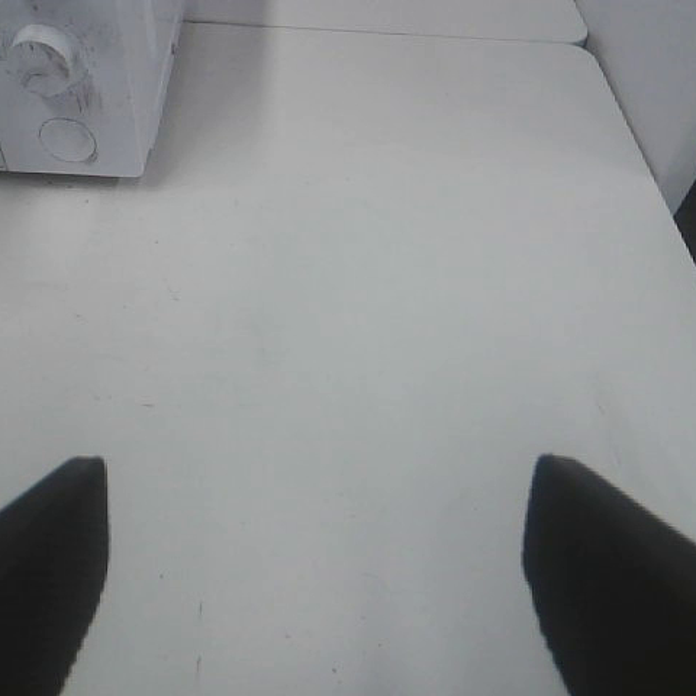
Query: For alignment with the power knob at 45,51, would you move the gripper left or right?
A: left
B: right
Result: A
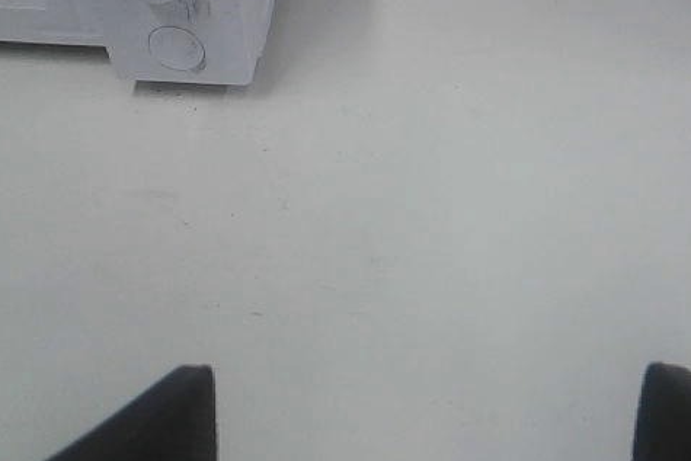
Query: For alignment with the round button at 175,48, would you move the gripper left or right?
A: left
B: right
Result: A
